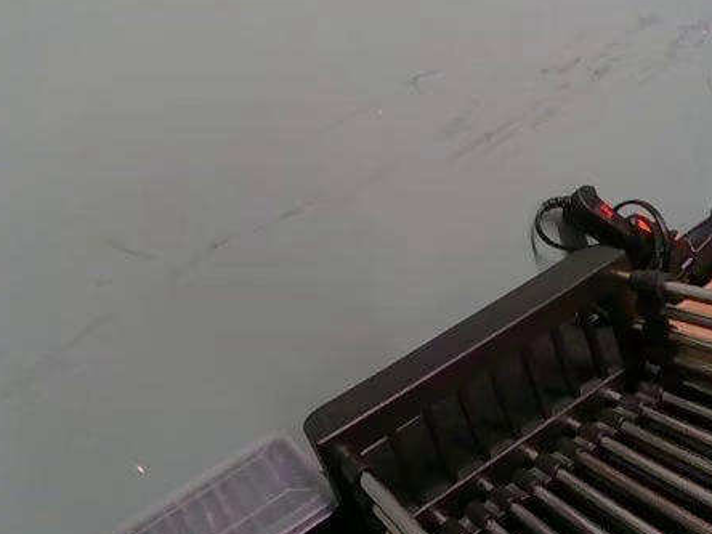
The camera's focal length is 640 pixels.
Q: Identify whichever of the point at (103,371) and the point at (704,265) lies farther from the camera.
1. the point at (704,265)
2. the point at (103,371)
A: 1
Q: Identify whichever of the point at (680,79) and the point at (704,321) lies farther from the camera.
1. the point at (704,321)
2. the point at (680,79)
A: 2
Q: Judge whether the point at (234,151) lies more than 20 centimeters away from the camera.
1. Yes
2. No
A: 1
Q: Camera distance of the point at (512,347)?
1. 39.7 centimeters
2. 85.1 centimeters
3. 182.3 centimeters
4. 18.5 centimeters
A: 1
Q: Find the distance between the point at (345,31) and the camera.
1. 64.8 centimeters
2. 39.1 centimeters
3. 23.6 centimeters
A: 2
